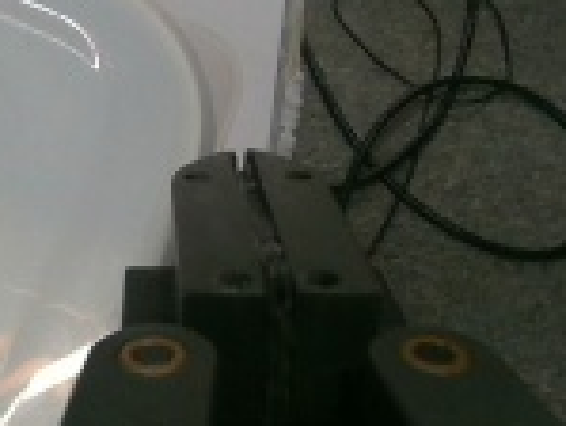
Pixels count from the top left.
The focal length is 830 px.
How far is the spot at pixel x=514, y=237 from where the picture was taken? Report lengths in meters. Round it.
0.95
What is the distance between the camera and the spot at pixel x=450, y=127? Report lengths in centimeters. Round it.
100
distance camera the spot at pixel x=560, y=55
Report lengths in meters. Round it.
1.08
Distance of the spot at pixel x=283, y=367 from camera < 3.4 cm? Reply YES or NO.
NO.
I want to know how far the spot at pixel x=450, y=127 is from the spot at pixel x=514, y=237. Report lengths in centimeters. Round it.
15
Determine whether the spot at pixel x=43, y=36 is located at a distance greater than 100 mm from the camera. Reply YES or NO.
YES.
